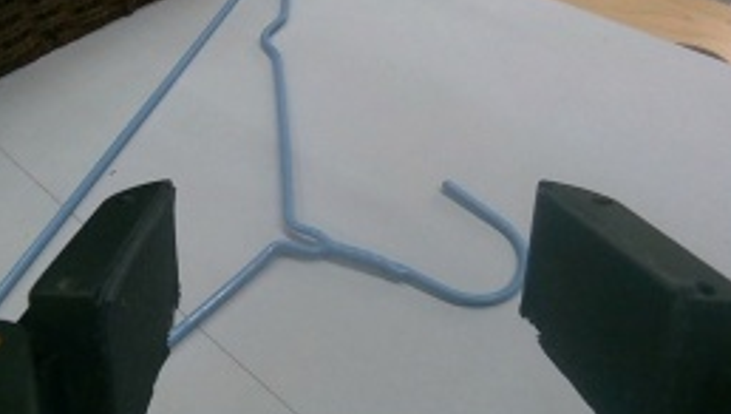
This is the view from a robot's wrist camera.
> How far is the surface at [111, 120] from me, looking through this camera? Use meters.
approximately 0.305 m
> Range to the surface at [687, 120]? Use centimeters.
approximately 32.3 cm
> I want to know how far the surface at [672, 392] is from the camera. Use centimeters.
approximately 7.5 cm
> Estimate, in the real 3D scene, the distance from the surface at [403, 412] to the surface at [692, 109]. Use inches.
approximately 8.8 in
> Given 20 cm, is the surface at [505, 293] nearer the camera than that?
nope
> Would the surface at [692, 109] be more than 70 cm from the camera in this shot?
nope
